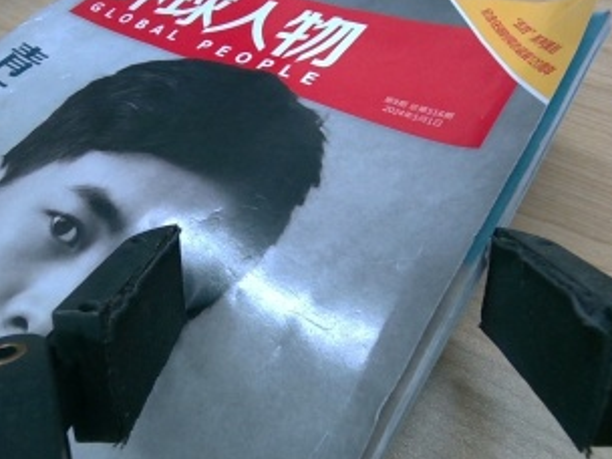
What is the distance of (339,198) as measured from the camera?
110 millimetres

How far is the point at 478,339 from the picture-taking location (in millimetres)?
130

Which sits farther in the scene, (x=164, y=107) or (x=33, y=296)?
(x=164, y=107)

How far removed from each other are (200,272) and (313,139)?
5.1 centimetres

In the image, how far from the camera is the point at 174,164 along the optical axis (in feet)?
0.415

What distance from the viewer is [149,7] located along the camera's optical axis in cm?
18.3

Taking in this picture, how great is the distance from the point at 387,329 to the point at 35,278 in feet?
0.272

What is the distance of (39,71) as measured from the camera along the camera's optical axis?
6.58 inches

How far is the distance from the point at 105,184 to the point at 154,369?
0.067 meters

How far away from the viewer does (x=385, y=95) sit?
134 millimetres

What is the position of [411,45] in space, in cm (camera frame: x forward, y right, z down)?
(14.9, 3.6, -6.3)

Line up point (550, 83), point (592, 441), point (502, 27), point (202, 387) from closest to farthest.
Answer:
point (592, 441) < point (202, 387) < point (550, 83) < point (502, 27)

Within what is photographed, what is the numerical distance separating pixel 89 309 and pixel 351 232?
5.9 cm

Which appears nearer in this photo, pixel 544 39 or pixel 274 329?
pixel 274 329

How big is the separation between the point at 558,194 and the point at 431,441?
0.311 feet

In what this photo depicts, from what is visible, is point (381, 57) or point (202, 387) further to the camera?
point (381, 57)

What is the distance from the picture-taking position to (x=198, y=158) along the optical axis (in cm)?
12.7

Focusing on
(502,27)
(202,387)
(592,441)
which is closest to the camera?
(592,441)

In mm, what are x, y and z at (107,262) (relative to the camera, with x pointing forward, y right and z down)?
(76, -35, 6)

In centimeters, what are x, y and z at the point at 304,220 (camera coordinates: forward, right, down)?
(10.7, 0.0, -0.2)

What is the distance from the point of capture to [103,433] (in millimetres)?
64

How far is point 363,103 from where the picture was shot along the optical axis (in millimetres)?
134
